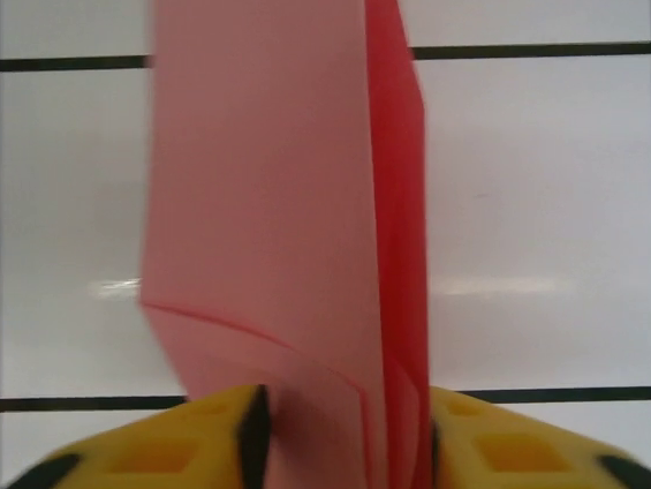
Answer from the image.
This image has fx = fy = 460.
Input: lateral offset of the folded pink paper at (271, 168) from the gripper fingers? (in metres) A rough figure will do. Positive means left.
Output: +0.02
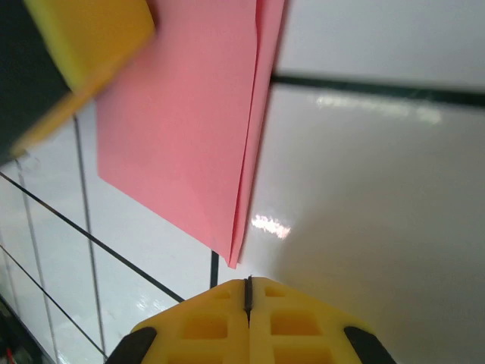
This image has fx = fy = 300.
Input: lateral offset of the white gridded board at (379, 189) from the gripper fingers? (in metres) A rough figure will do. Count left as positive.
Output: -0.03
